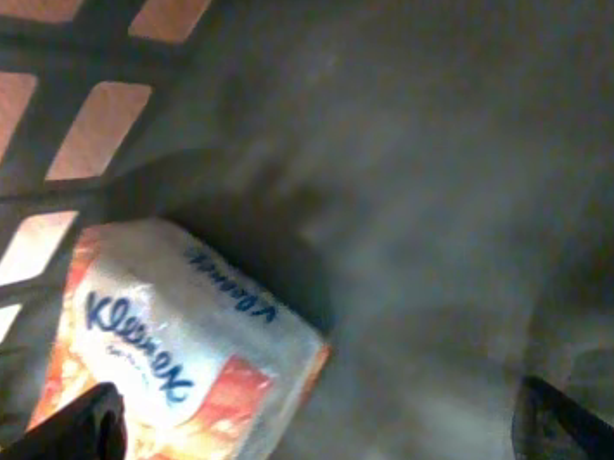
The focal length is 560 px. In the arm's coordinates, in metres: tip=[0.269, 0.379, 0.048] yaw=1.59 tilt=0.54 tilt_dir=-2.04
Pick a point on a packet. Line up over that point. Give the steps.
Packet: at (173, 331)
Spot straight below the gripper: (371, 357)
Offset right in the picture: about -0.030 m
Offset up in the picture: about 0.010 m
Picture right, in the arm's axes = (cos(yaw), sin(yaw)) = (cos(1.59), sin(1.59)) = (-0.019, 1.000)
Picture up, in the arm's axes = (-sin(yaw), cos(yaw)) = (-1.000, -0.019)
Move = offset right * picture right + offset up * picture up = -0.030 * (-0.019, 1.000) + 0.010 * (-1.000, -0.019) = (-0.009, -0.030) m
Target = tip + move = (0.269, 0.379) + (-0.009, -0.030) = (0.260, 0.349) m
Length of the move = sqrt((-0.009)^2 + (-0.030)^2) = 0.031 m
Already lined up (within 0.02 m)? 0.031 >= 0.02, so no
